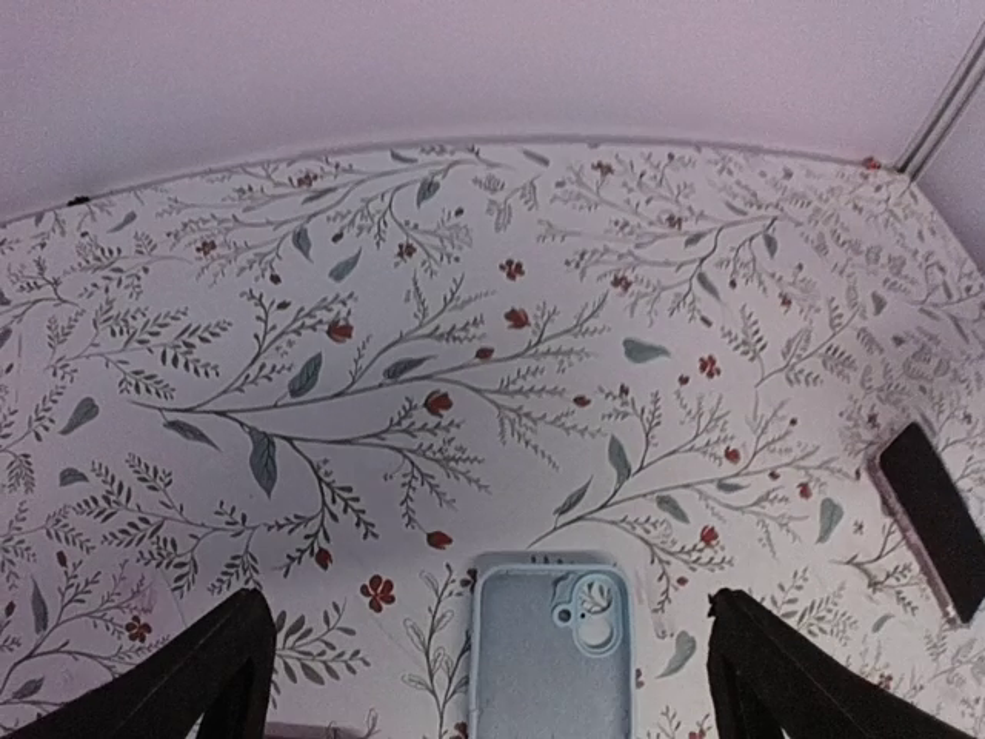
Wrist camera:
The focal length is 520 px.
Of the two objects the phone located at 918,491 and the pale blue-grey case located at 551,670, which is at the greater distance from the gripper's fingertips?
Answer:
The phone.
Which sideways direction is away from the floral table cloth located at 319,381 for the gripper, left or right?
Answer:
Right.
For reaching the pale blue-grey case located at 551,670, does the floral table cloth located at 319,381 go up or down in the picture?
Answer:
Down.
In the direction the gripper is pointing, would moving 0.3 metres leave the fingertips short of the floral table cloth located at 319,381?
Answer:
No.
